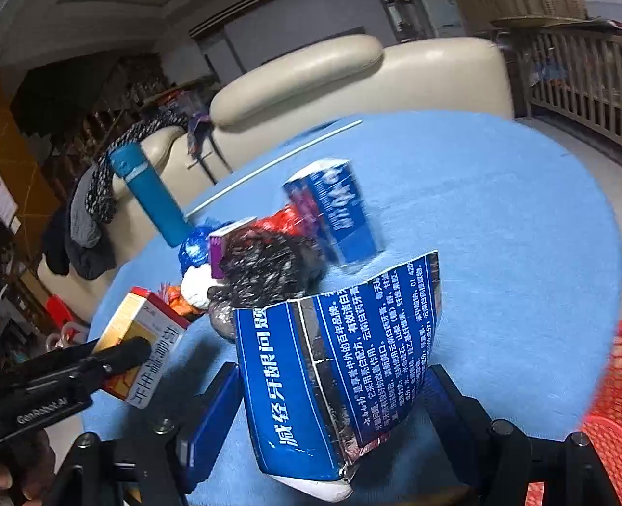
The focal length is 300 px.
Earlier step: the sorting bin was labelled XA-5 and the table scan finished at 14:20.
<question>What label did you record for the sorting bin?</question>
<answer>The sorting bin was labelled XA-5.</answer>
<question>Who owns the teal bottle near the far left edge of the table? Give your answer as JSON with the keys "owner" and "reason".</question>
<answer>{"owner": null, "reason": "I can't tell who owns the bottle from the photo"}</answer>
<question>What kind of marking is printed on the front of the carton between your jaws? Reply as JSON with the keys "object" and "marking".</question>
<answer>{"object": "carton between the jaws", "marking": "white Chinese characters on a blue background"}</answer>
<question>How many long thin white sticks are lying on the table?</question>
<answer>There is one long thin white stick on the table.</answer>
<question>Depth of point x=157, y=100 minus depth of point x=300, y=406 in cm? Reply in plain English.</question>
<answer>Something like 284.2 centimeters.</answer>
